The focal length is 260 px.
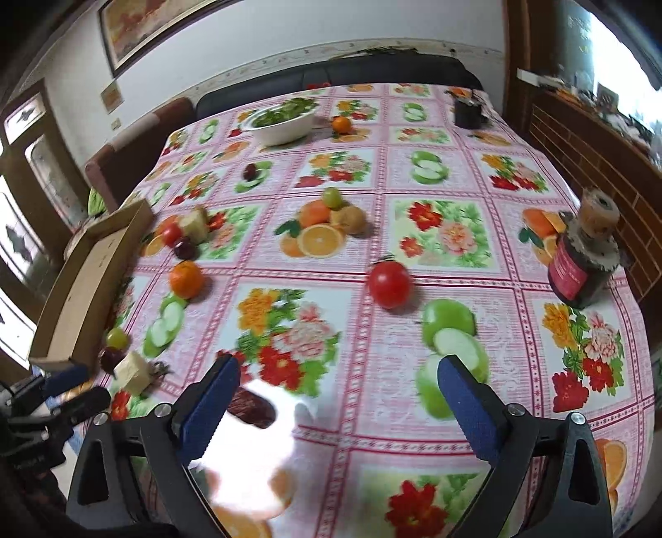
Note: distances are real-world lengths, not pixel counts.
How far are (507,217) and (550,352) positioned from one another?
0.487ft

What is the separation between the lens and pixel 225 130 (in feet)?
1.620

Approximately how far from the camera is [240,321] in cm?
19.4

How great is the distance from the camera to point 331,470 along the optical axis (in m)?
0.117

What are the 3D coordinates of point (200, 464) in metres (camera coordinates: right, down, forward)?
(-0.092, 0.121, 0.121)

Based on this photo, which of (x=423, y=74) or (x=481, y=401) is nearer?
(x=481, y=401)

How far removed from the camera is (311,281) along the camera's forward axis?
0.686 feet

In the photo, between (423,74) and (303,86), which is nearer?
(423,74)

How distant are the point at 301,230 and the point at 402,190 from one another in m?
0.122

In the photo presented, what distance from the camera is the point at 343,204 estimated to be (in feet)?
0.847

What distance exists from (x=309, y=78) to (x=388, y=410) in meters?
1.629

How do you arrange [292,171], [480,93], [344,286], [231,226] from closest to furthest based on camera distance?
[344,286] → [231,226] → [292,171] → [480,93]

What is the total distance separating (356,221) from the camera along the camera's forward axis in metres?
0.219

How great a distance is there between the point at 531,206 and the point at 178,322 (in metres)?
0.392

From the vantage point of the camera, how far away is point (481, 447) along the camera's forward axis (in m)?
0.062

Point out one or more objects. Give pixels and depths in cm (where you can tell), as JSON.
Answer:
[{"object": "dark red jar", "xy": [579, 269]}, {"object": "dark red date", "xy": [250, 407], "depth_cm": 13.3}, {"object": "red tomato", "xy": [389, 283], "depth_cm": 16.6}]

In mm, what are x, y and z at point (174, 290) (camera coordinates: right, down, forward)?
(-154, 5, 204)

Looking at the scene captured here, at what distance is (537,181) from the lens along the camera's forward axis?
241mm
